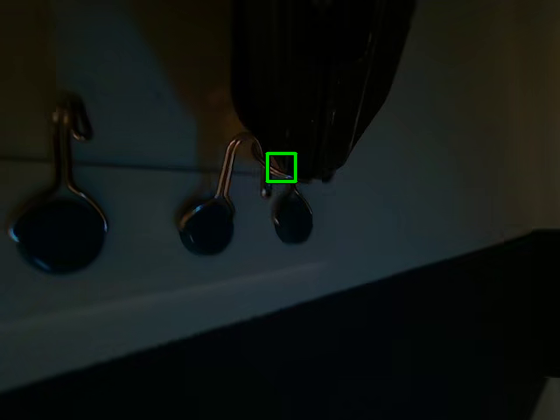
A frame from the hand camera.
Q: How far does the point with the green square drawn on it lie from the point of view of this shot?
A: ~3.6 inches.
